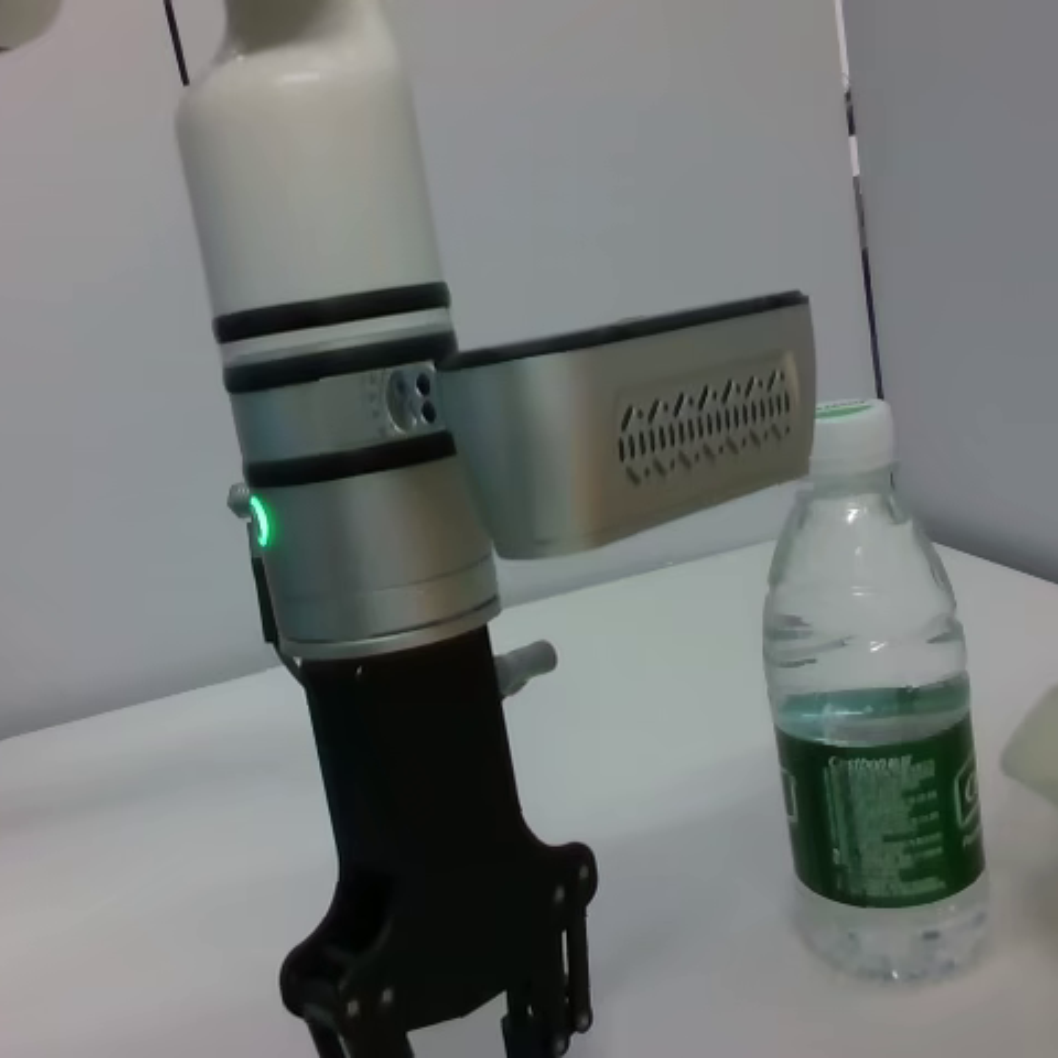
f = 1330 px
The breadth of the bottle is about 0.057 meters.
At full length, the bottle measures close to 0.176 meters.
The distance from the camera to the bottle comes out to 0.388 meters.
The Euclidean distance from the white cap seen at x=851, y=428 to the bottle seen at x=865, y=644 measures 0.063 meters.
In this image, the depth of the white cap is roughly 0.379 meters.
